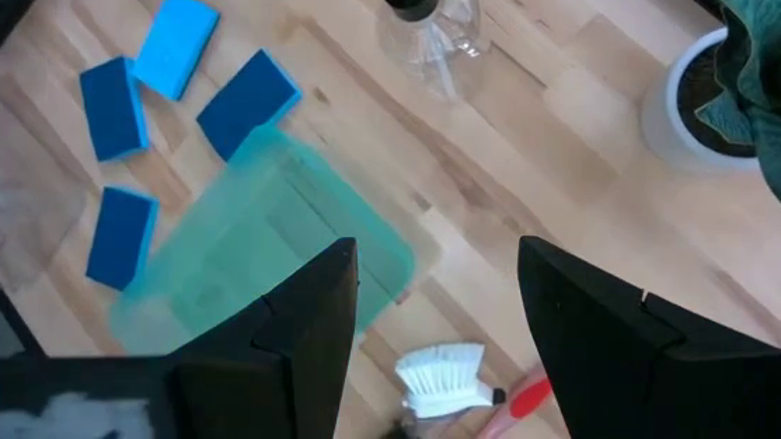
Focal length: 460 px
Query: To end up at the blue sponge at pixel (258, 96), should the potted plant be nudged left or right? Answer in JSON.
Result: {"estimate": "left"}
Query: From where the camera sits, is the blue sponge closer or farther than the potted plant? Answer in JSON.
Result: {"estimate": "farther"}
